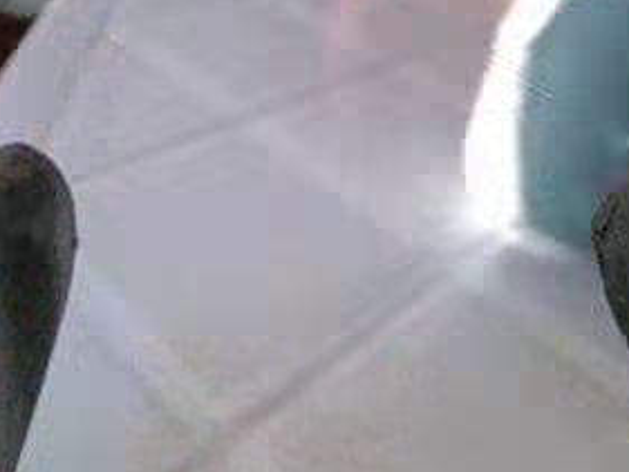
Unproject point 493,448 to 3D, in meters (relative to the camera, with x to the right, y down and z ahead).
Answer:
(0.040, 0.047, 0.210)

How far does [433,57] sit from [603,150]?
0.18 meters

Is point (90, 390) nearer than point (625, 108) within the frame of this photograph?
Yes

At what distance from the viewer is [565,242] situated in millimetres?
265

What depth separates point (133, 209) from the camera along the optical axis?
272 mm

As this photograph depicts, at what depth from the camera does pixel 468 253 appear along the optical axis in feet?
0.91

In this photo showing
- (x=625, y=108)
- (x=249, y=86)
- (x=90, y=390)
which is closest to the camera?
(x=90, y=390)

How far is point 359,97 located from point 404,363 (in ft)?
0.52

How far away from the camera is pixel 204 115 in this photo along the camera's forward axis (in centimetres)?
33.2

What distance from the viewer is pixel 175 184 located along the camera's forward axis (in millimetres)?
288

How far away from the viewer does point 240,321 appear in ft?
0.77

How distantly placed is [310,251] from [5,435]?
0.19 meters

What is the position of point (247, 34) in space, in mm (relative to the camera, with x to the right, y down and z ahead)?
(-31, -92, 406)

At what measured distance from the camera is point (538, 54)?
0.799 ft

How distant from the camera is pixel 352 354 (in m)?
0.23

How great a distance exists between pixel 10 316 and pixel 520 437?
15.8 centimetres

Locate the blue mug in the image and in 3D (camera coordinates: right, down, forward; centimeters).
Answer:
(625,79), at (8.0, -4.1, 23.4)

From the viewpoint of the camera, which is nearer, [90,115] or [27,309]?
[27,309]
